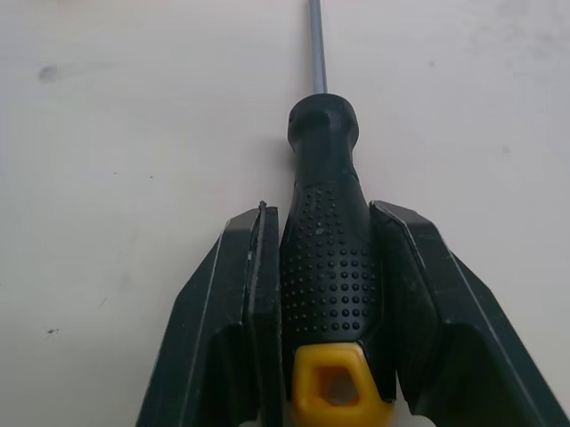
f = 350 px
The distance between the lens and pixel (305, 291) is 7 centimetres.
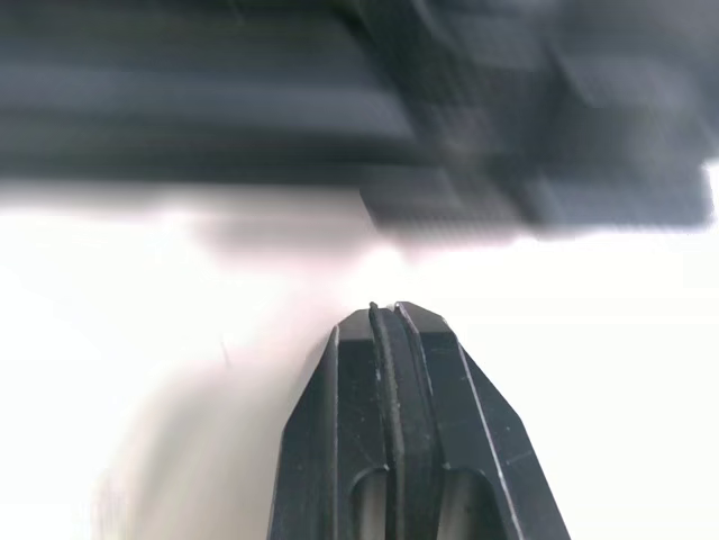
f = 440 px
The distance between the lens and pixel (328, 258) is 10 centimetres.
